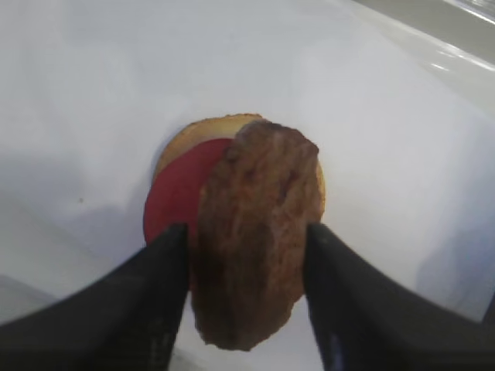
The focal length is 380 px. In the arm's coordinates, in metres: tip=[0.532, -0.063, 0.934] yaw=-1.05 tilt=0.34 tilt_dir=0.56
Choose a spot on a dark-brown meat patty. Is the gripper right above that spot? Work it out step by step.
Dark-brown meat patty: at (255, 232)
Going straight down, the gripper lands at: (248, 251)
Offset right in the image: about 0.003 m
Offset up in the image: about 0.007 m
Image right, in the arm's axes = (cos(yaw), sin(yaw)) = (cos(-1.05), sin(-1.05)) = (0.498, -0.867)
Image up, in the arm's axes = (-sin(yaw), cos(yaw)) = (0.867, 0.498)
Move = offset right * image right + offset up * image up = 0.003 * (0.498, -0.867) + 0.007 * (0.867, 0.498) = (0.008, 0.001) m
Goal = tip + move = (0.532, -0.063) + (0.008, 0.001) = (0.540, -0.062) m
Length of the move = sqrt(0.008^2 + 0.001^2) = 0.008 m
Lined up (within 0.02 m)? 0.008 < 0.02, so yes
